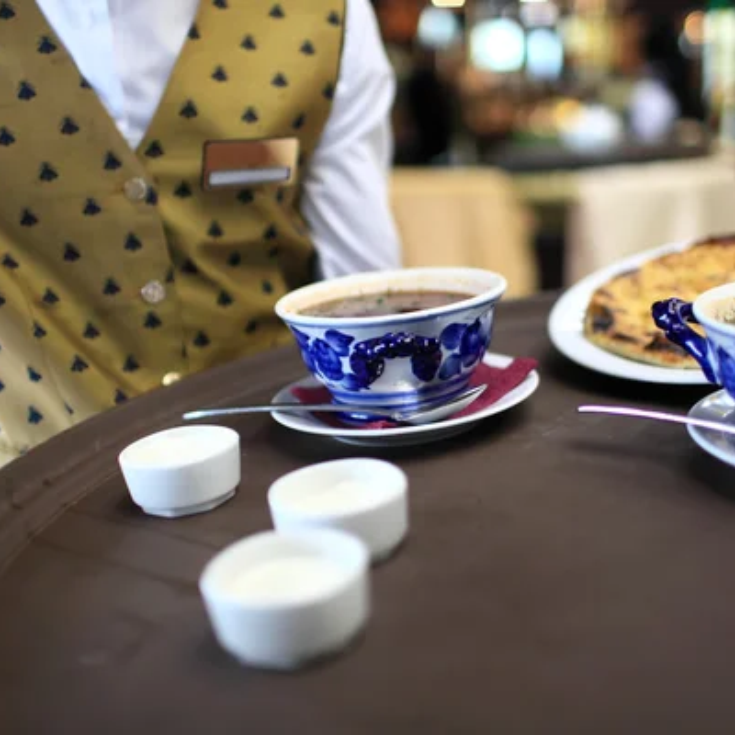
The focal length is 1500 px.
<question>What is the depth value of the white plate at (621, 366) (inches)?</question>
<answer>37.3</answer>
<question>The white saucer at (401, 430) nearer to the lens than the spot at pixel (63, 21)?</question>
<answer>yes</answer>
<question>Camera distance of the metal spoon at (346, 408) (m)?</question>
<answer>0.874</answer>
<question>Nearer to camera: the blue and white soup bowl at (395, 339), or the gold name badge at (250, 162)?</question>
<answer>blue and white soup bowl</answer>
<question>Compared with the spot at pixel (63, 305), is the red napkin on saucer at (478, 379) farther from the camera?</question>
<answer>no</answer>
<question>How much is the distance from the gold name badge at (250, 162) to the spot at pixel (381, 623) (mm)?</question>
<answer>596</answer>
